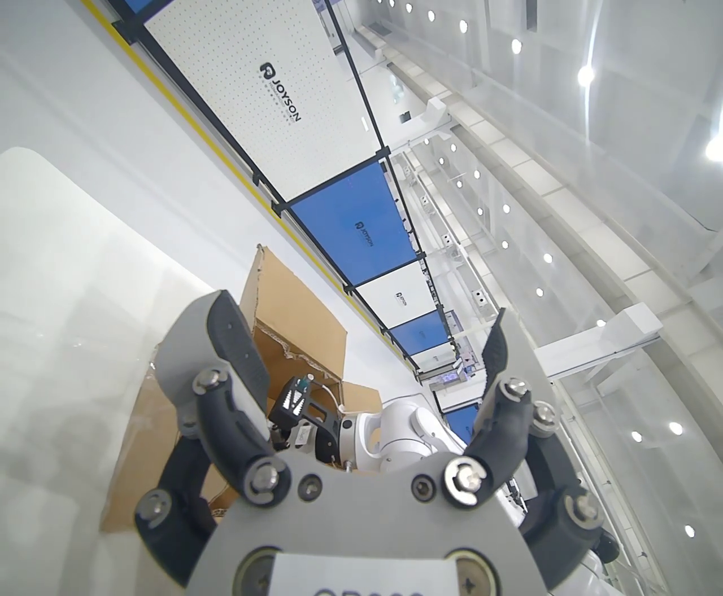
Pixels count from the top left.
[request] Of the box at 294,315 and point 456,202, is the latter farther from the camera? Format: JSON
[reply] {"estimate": true}
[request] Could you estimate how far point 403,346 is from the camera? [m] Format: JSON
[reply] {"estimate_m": 5.189}
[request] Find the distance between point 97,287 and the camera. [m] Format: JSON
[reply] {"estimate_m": 0.350}
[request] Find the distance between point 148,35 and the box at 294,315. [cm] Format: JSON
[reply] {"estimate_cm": 213.2}
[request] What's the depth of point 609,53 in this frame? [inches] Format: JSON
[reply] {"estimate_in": 183.7}
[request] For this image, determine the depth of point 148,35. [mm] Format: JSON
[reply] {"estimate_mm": 1391}
